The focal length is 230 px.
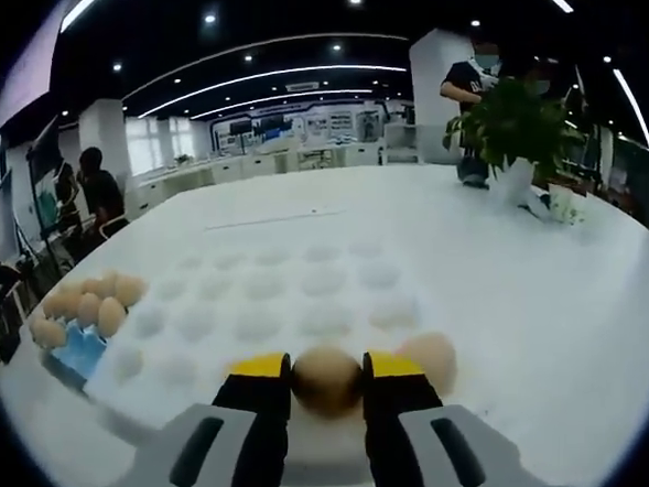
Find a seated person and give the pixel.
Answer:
[95,187]

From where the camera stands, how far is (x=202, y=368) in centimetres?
13.1

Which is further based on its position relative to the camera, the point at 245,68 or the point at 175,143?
the point at 175,143

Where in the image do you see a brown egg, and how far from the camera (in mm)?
(325,377), 88 mm

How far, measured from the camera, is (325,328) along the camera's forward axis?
0.169 m

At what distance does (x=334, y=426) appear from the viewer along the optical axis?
93 mm

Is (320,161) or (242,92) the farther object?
(242,92)

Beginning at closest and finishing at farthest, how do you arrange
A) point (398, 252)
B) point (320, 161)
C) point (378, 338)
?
point (378, 338) → point (398, 252) → point (320, 161)

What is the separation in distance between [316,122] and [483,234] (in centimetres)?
626.2

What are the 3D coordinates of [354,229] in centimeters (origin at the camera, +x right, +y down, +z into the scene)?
(4.9, -2.3, 37.8)

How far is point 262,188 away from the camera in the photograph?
75.3 centimetres

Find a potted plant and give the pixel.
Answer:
(516, 138)

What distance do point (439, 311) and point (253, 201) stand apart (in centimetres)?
55.1

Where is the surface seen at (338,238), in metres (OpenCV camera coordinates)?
(0.022, -0.007, 0.353)

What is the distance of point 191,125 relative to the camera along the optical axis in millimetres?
5643

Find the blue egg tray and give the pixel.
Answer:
(79,349)

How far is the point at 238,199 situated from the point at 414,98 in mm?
3903

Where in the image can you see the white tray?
(268,314)

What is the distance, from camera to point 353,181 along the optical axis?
71.9 centimetres

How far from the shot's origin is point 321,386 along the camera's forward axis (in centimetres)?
8.6

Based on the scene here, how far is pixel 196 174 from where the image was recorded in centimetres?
317.7

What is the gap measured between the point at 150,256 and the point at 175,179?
312.5 cm
